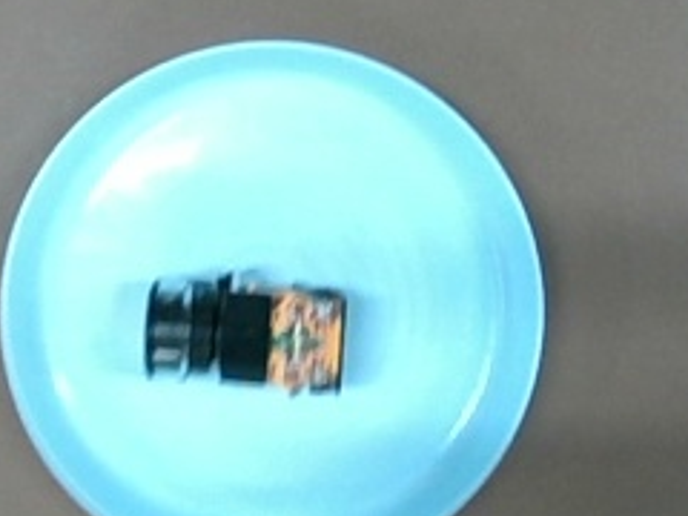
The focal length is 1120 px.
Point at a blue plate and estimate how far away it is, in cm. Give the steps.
Location: (299, 164)
Endpoints: (1, 311), (543, 311)
Size in the image = 543 - 1 = 542 px
Actual size ~ 18.5 cm
Depth = focal length * actual size / size in the image = 1120 * 18.5 / 542 = 38.2 cm
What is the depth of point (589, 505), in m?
0.397
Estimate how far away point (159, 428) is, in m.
0.399
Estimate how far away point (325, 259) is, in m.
0.388
